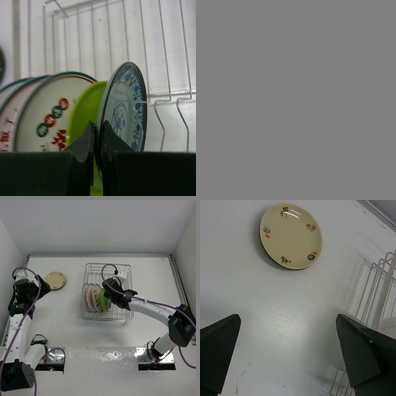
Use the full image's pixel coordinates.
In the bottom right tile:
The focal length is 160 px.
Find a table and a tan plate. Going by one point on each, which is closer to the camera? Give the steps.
Table: at (223, 273), depth ≈ 31.5 cm
Tan plate: at (291, 236), depth ≈ 36.4 cm
Depths: 31.5 < 36.4
Closer to the camera: table
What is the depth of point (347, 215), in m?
0.45
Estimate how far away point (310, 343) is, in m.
0.37
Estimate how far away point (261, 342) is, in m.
0.33
